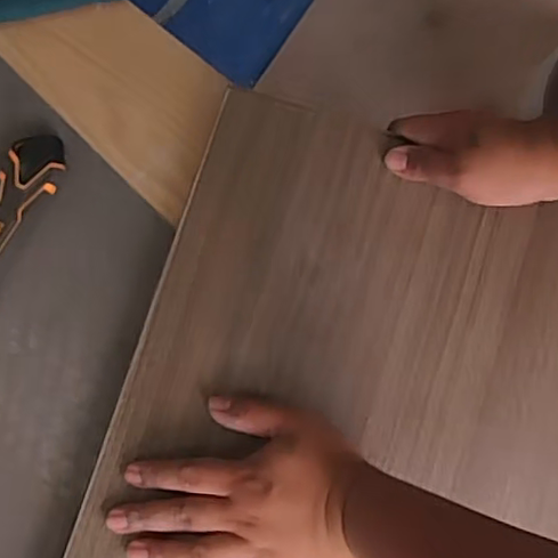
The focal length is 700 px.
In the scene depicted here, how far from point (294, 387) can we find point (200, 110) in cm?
22.4

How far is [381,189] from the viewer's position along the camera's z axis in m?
0.532

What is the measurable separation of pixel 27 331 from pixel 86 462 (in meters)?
0.105

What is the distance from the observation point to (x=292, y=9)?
3.960ft

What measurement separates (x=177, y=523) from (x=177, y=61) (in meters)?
0.346

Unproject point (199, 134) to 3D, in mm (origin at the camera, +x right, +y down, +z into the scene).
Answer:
(-64, -115, 537)

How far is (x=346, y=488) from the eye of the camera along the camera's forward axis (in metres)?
0.430

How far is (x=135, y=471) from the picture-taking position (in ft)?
1.585

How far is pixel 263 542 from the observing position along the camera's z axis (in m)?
0.464

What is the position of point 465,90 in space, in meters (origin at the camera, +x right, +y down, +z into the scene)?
(0.315, -0.330, 1.243)

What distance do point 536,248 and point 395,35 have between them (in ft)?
2.574

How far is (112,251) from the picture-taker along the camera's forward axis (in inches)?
20.36

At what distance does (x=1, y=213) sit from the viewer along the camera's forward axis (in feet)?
1.650

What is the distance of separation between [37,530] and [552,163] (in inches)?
17.31

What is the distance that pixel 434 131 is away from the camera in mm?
521

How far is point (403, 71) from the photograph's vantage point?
4.023ft

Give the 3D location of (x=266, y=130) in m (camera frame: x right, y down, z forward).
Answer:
(-0.011, -0.114, 0.528)

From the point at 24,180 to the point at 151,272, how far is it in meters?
0.121
